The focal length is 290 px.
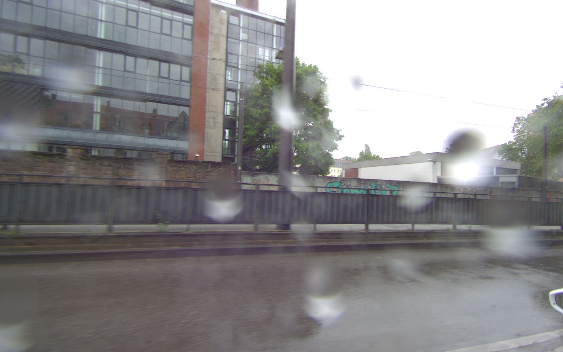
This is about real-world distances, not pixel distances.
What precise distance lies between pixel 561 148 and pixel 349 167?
2547cm

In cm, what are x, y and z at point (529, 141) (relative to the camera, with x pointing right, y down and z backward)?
(3817, -540, -4488)

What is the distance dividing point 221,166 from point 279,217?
368 inches

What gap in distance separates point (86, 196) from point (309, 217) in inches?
185

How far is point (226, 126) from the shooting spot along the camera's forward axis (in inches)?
1272

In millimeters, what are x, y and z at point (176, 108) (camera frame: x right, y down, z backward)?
(-9386, -5841, -25221)

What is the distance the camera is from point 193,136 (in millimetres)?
22413

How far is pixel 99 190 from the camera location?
5.49 metres

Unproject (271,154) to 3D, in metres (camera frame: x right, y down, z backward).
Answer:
(-1.16, -2.09, -26.44)

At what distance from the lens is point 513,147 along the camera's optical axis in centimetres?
4812

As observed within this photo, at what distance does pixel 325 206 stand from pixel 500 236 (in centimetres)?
500

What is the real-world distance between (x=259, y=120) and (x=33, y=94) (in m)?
14.7

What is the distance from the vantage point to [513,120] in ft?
164

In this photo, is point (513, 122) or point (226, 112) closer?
point (226, 112)

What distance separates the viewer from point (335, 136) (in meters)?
26.1

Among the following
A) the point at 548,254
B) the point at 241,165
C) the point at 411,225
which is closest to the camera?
the point at 411,225

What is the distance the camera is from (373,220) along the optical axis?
24.9ft

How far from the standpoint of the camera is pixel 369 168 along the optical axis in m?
35.4

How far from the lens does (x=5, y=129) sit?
17839 millimetres

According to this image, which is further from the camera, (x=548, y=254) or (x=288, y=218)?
(x=548, y=254)

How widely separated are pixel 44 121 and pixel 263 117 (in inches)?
580

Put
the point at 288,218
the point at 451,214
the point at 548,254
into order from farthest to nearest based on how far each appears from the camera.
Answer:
the point at 548,254
the point at 451,214
the point at 288,218

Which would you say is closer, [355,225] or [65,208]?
[65,208]
